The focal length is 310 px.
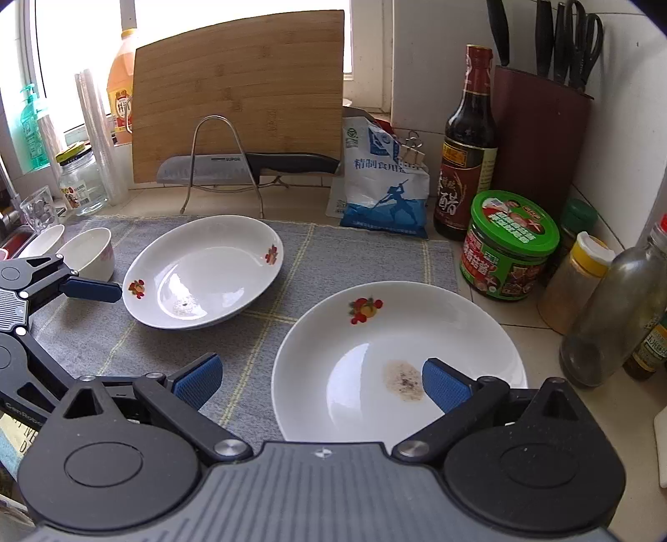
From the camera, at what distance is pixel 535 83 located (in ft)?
0.736

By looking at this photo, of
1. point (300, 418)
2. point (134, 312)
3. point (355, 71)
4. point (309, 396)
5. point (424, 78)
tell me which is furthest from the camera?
point (355, 71)

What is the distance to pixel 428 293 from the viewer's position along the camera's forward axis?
25.5cm

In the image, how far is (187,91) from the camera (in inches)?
14.79

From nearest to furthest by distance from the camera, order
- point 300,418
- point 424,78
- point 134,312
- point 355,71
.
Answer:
1. point 300,418
2. point 134,312
3. point 424,78
4. point 355,71

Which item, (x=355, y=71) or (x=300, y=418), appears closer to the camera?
(x=300, y=418)

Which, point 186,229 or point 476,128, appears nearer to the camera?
point 476,128

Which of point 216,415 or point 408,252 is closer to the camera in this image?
point 216,415

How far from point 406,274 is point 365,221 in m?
0.095

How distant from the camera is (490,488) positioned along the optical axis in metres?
0.039

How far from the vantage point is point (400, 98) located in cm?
37.4

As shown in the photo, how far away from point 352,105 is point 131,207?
1.491ft

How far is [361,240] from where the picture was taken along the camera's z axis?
376mm

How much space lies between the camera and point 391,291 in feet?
0.859

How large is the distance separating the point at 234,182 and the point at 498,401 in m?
0.437

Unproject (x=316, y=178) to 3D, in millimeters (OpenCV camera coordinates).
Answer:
(-10, -176, 493)

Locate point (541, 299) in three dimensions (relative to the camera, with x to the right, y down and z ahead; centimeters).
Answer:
(23.9, 1.6, 27.9)

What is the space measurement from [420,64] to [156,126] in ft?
1.347

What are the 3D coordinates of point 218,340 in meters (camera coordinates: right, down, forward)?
(-0.096, 0.051, 0.274)

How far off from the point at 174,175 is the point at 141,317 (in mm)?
276

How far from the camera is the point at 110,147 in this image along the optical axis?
46.0 cm

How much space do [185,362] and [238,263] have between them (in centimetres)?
13.3

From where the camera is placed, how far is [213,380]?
0.122 meters
